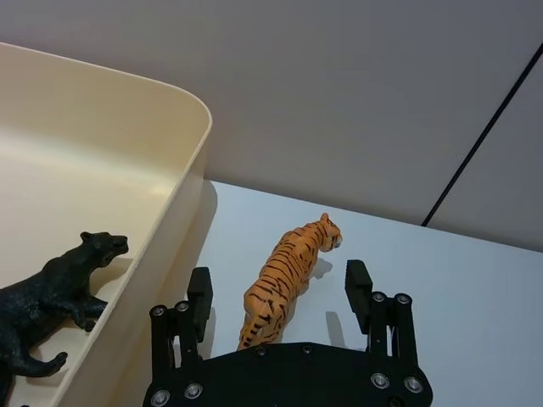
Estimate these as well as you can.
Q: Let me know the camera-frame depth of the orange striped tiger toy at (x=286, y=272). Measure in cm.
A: Approximately 17.4 cm.
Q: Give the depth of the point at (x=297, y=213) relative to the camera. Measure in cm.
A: That's 28.5 cm.
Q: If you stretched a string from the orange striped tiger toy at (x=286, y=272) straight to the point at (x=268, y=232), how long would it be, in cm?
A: Roughly 9.0 cm in a straight line.
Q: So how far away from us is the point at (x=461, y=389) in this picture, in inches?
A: Maybe 8.1 in.
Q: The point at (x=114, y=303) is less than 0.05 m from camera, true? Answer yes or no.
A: No.
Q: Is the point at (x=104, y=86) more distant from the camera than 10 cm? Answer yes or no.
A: Yes.
